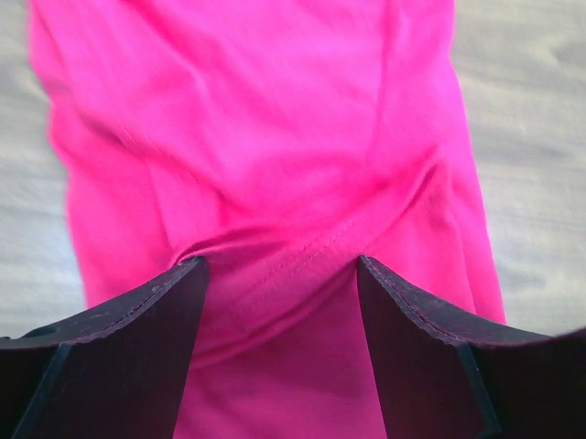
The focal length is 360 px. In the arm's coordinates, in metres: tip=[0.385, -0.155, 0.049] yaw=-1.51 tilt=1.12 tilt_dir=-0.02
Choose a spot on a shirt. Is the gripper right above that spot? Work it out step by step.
Shirt: pixel (302, 138)
Going straight down, the gripper lands at: (278, 266)
Gap right in the picture ≈ 0.012 m
Gap up in the picture ≈ 0.062 m
Picture right, in the arm's axes = (cos(yaw), sin(yaw)) = (cos(-1.51), sin(-1.51)) = (0.061, -0.998)
Picture up, in the arm's axes = (-sin(yaw), cos(yaw)) = (0.998, 0.061)
Move = gap right · picture right + gap up · picture up = 0.012 · (0.061, -0.998) + 0.062 · (0.998, 0.061) = (0.063, -0.008) m
Goal = tip + move = (0.385, -0.155) + (0.063, -0.008) = (0.448, -0.163) m
Distance to move = √(0.063² + (-0.008)²) = 0.064 m
Lined up (within 0.02 m)? 0.064 ≥ 0.02, so no
